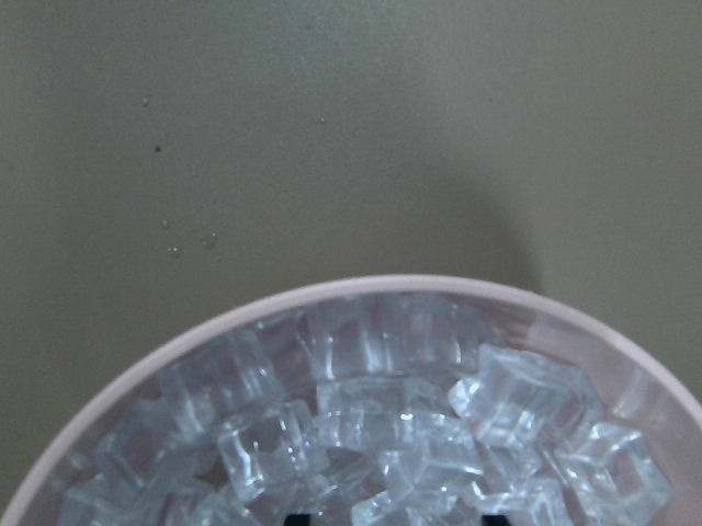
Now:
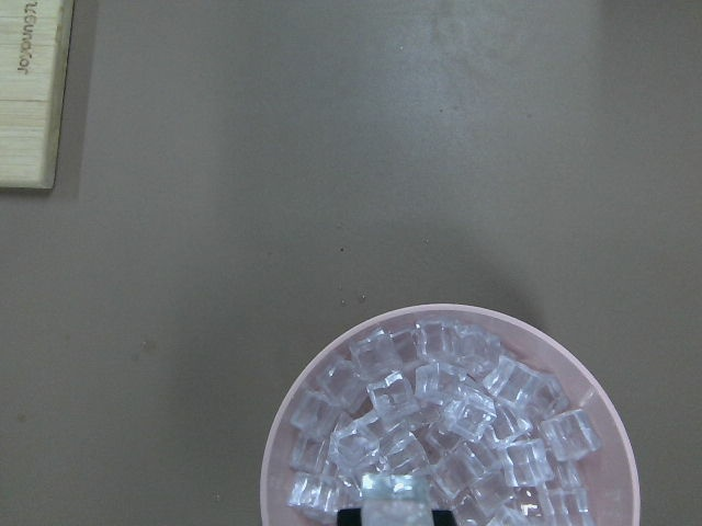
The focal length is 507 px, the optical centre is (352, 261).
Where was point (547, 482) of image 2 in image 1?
out of view
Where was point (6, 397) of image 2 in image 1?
out of view
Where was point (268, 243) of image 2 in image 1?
[3, 149]
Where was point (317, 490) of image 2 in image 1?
out of view
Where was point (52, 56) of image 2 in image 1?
out of view
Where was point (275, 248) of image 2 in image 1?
[21, 156]
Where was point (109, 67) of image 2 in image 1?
out of view
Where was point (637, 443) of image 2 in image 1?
hidden
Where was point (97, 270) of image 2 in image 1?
out of view
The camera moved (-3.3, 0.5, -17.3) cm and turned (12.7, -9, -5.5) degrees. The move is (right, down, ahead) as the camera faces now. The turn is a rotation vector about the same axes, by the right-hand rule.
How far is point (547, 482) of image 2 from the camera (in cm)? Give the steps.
Match in image 1: out of view, so can't triangulate
Depth by eye: about 30.2 cm
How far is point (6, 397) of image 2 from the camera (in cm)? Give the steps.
Match in image 1: out of view, so can't triangulate
Depth by eye: about 38.4 cm
